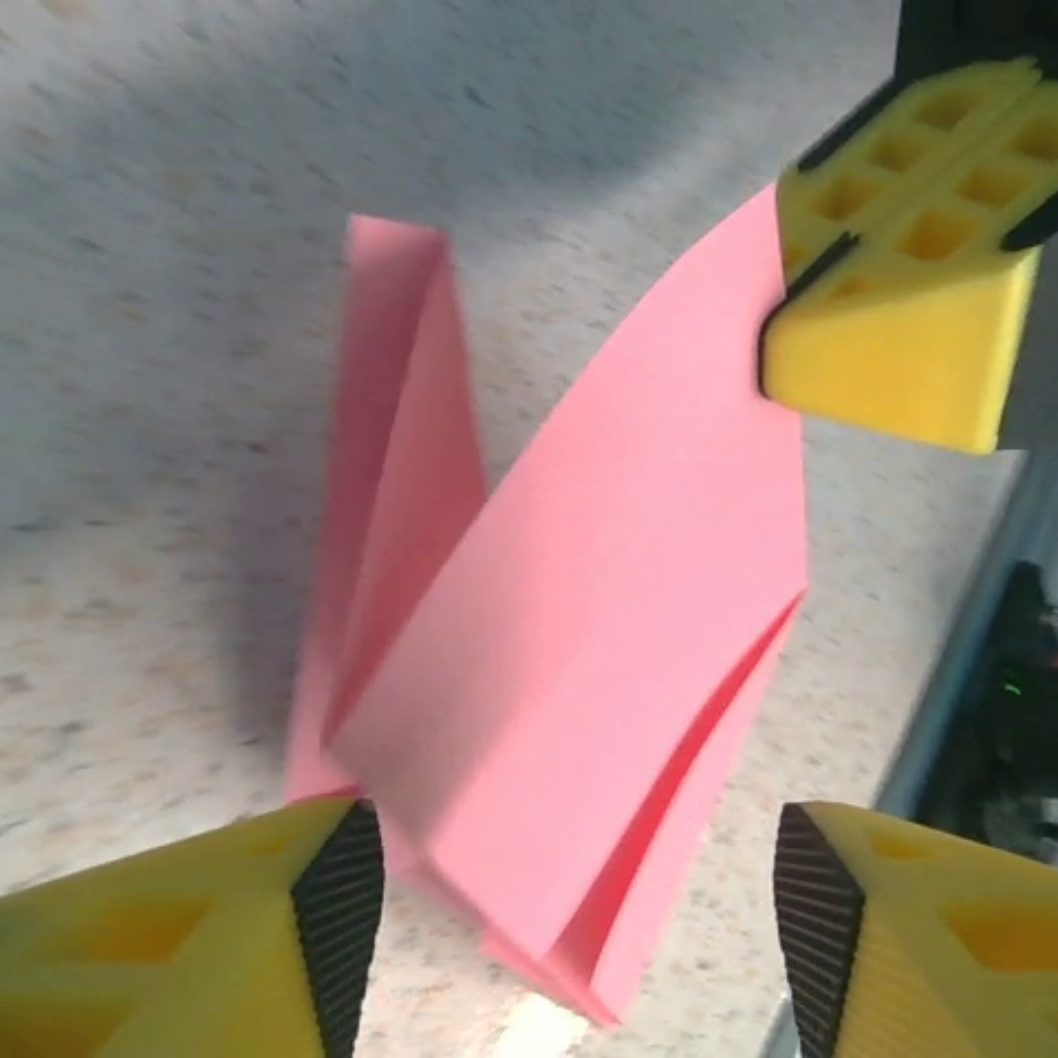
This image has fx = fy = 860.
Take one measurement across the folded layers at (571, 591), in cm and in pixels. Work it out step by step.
True size: about 10.1 cm
Edges: (317, 560), (792, 618)
Apparent size = sqrt((792 - 317)^2 + (618 - 560)^2) = 479 px
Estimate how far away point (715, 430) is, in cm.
13.4
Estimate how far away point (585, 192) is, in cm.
24.8
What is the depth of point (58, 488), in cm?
14.6
